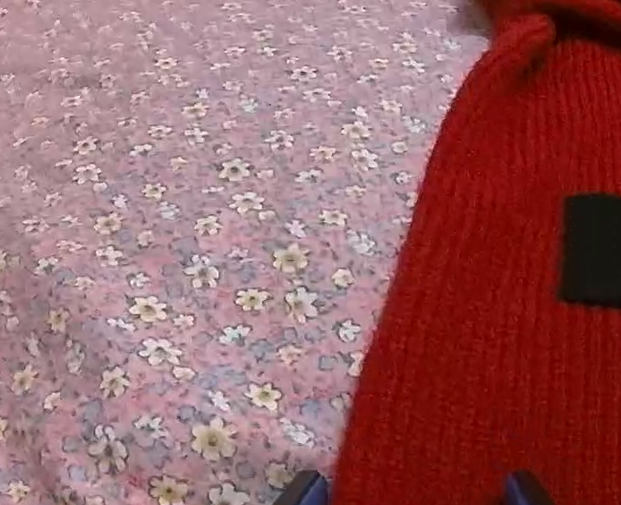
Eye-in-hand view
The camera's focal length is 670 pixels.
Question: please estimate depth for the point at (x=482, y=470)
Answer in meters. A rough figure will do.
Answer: around 0.15 meters

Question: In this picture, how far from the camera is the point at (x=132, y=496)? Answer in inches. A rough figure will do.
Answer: around 6 inches

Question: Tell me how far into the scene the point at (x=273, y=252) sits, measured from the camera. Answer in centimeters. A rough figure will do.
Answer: around 22 centimeters

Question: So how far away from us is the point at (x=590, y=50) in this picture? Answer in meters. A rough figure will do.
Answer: around 0.28 meters

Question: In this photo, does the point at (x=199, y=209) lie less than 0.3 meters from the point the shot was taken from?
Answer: yes

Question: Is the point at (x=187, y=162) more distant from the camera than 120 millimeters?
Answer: yes

